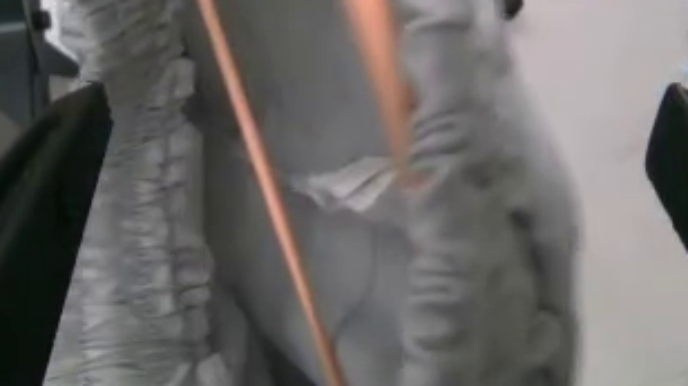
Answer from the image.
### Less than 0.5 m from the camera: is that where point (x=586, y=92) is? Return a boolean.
false

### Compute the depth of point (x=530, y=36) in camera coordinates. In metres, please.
1.21

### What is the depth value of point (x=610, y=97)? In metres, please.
1.22

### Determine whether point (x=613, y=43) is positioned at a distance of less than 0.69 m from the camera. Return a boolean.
false

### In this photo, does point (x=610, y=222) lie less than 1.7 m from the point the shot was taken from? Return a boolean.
true

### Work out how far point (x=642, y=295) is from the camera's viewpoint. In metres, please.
1.17

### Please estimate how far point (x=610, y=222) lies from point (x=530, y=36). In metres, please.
0.33

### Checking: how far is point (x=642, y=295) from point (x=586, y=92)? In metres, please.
0.34

